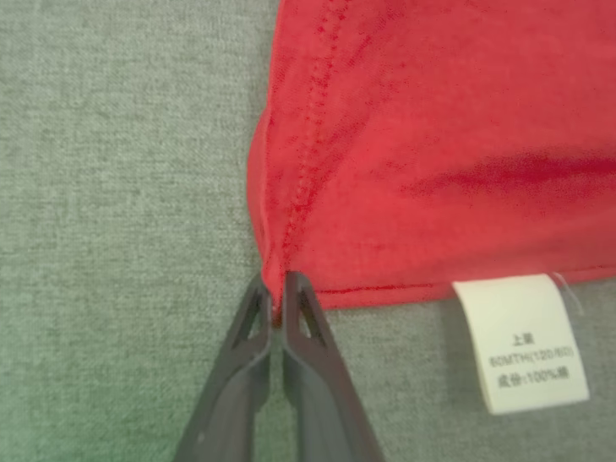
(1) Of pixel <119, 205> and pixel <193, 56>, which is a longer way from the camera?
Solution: Pixel <193, 56>
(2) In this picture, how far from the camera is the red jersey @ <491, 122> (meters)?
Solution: 0.128 m
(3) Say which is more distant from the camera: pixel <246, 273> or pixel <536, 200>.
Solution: Pixel <536, 200>
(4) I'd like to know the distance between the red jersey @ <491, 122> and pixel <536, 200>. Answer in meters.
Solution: 0.026 m
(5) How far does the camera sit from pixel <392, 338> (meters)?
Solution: 0.106 m
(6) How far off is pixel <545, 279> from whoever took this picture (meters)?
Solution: 0.119 m
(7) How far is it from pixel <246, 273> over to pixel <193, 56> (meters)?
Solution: 0.067 m
